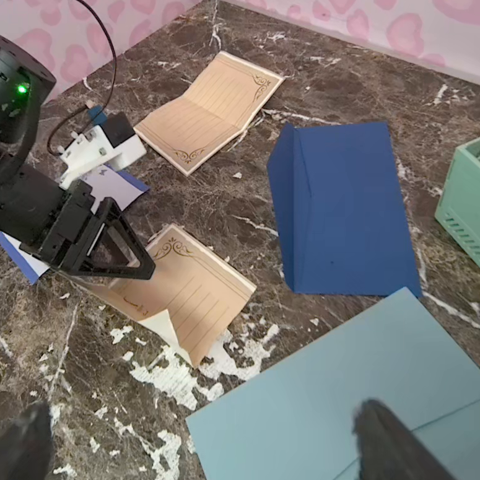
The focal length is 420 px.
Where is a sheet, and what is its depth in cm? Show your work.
Pixel: (191, 126)
Edge pixels: (160, 153), (259, 67)
Apparent span = √((259 − 160)² + (153 − 67)²) = 131 px
Real span ≈ 18.2 cm
Depth = focal length × real span / apparent span = 420 × 18.2 / 131 = 58.4 cm
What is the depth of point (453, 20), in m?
0.54
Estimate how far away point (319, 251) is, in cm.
41.4
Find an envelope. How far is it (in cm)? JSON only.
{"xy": [274, 438], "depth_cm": 32.1}
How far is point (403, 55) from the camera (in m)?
0.58
